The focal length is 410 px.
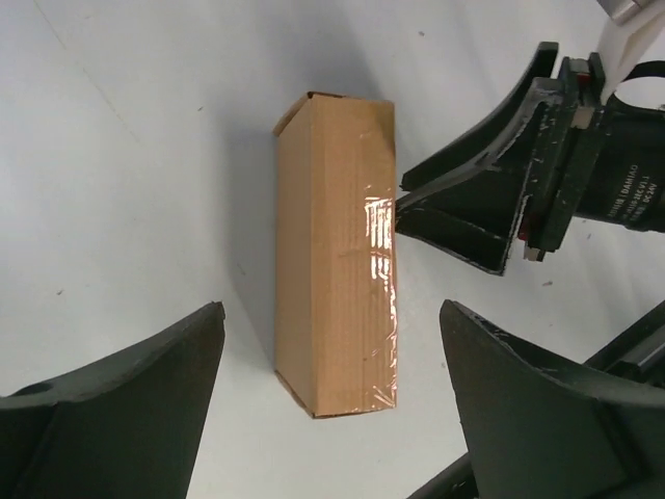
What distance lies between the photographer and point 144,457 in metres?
0.086

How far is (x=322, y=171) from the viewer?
221mm

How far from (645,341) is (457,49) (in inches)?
14.45

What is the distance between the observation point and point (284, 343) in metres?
0.273

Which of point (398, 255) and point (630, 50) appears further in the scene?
point (398, 255)

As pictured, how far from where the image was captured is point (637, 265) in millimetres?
435

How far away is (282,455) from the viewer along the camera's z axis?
308 millimetres

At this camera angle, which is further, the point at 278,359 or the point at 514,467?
the point at 278,359

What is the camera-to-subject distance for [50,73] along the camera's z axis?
0.258 m

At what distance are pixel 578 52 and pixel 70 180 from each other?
1.538 ft

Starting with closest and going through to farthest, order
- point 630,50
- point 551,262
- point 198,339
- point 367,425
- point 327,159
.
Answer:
point 198,339 < point 630,50 < point 327,159 < point 367,425 < point 551,262

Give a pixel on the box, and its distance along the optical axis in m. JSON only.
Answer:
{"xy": [338, 260], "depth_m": 0.225}

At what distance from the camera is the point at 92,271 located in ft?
0.874

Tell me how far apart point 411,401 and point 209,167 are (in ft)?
0.820

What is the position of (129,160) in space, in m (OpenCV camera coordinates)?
(-0.140, -0.063, 0.274)

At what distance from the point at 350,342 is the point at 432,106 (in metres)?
0.228

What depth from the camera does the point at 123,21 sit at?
272mm

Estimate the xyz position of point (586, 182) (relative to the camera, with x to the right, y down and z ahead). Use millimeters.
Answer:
(119, -33, 190)
